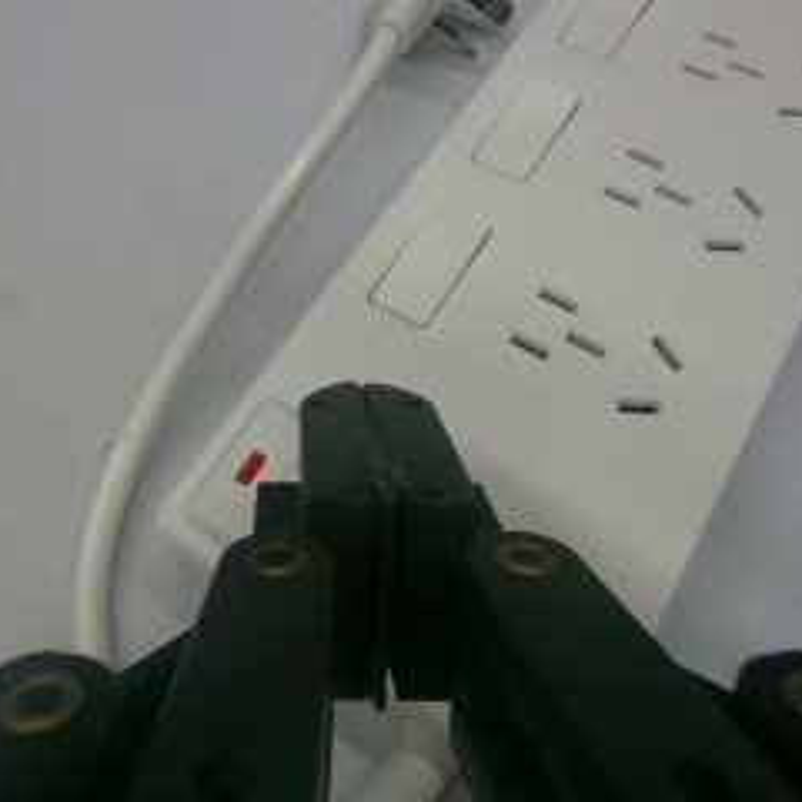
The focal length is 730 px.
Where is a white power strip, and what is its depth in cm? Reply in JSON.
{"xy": [576, 285], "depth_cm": 15.0}
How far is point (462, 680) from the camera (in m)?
0.074
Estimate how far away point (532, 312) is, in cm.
14.8
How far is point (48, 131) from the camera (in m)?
0.207
